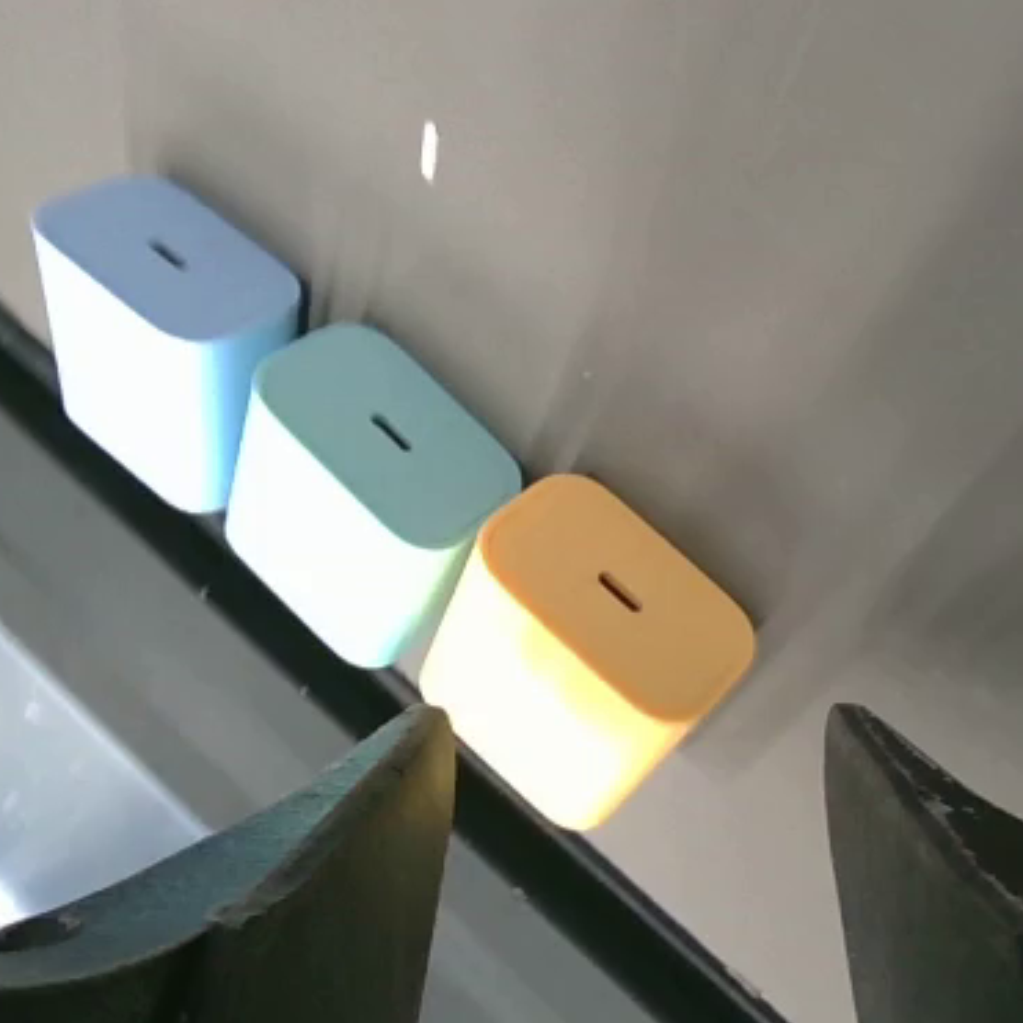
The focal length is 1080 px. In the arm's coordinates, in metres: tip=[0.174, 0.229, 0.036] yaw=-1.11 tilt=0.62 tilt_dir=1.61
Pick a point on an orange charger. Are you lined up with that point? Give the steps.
Orange charger: at (596, 627)
Spot straight below the gripper: (664, 698)
Gap right in the picture ≈ -0.012 m
Gap up in the picture ≈ 0.007 m
Picture right, in the arm's axes = (cos(yaw), sin(yaw)) = (cos(-1.11), sin(-1.11)) = (0.445, -0.896)
Picture up, in the arm's axes = (-sin(yaw), cos(yaw)) = (0.896, 0.445)
Move = gap right × picture right + gap up × picture up = -0.012 × (0.445, -0.896) + 0.007 × (0.896, 0.445) = (0.001, 0.014) m
Target = tip + move = (0.174, 0.229) + (0.001, 0.014) = (0.175, 0.243) m
Distance to move = √(0.001² + 0.014²) = 0.014 m
Lined up (within 0.02 m)? 0.014 < 0.02, so yes
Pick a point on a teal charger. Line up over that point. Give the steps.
Teal charger: at (368, 478)
Spot straight below the gripper: (664, 698)
Gap right in the picture ≈ -0.053 m
Gap up in the picture ≈ 0.020 m
Picture right, in the arm's axes = (cos(yaw), sin(yaw)) = (cos(-1.11), sin(-1.11)) = (0.445, -0.896)
Picture up, in the arm's axes = (-sin(yaw), cos(yaw)) = (0.896, 0.445)
Move = gap right × picture right + gap up × picture up = -0.053 × (0.445, -0.896) + 0.020 × (0.896, 0.445) = (-0.006, 0.056) m
Target = tip + move = (0.174, 0.229) + (-0.006, 0.056) = (0.168, 0.285) m
Distance to move = √((-0.006)² + 0.056²) = 0.056 m
Lined up to begin with (within 0.02 m)? 0.056 ≥ 0.02, so no
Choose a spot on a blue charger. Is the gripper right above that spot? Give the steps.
Blue charger: at (172, 323)
Spot straight below the gripper: (664, 698)
Gap right in the picture ≈ -0.090 m
Gap up in the picture ≈ 0.036 m
Picture right, in the arm's axes = (cos(yaw), sin(yaw)) = (cos(-1.11), sin(-1.11)) = (0.445, -0.896)
Picture up, in the arm's axes = (-sin(yaw), cos(yaw)) = (0.896, 0.445)
Move = gap right × picture right + gap up × picture up = -0.090 × (0.445, -0.896) + 0.036 × (0.896, 0.445) = (-0.008, 0.097) m
Target = tip + move = (0.174, 0.229) + (-0.008, 0.097) = (0.166, 0.326) m
Distance to move = √((-0.008)² + 0.097²) = 0.097 m
Lined up (within 0.02 m)? 0.097 ≥ 0.02, so no
